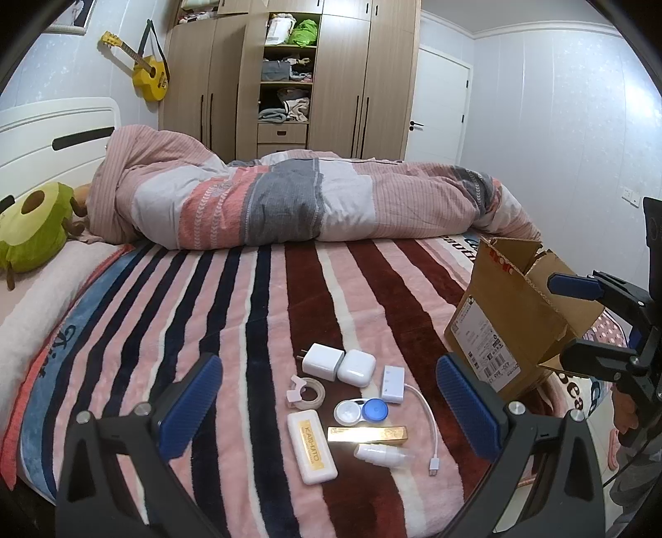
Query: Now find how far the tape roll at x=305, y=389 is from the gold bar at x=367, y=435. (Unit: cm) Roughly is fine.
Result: Straight line: 10 cm.
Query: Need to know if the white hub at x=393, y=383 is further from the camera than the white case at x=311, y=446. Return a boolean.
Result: True
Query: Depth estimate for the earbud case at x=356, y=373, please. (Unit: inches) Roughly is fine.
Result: Looks like 12 in.
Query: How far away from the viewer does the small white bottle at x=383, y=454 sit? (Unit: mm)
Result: 208 mm, roughly.
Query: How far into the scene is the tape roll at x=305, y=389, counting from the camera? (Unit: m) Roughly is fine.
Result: Depth: 0.29 m.
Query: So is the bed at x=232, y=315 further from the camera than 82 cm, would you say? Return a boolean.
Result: False
